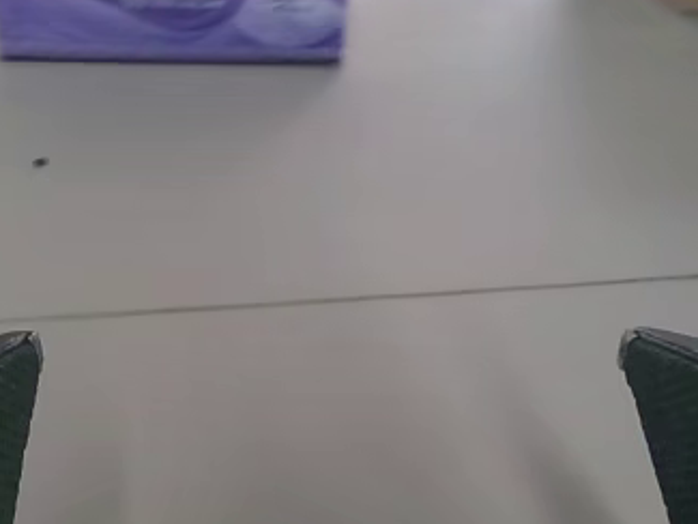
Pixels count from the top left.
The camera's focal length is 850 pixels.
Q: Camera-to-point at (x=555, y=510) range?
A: 14.4 centimeters
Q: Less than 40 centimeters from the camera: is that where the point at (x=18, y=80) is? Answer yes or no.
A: yes
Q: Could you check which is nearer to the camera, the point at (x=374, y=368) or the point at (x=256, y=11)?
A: the point at (x=374, y=368)
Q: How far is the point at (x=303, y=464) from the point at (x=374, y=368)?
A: 3.1 centimeters
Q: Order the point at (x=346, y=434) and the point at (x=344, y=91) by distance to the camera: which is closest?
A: the point at (x=346, y=434)
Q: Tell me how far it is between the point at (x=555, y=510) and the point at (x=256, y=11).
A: 20.4 centimeters
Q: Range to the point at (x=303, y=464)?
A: 14.8 centimeters
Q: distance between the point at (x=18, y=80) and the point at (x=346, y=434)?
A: 19.4 centimeters
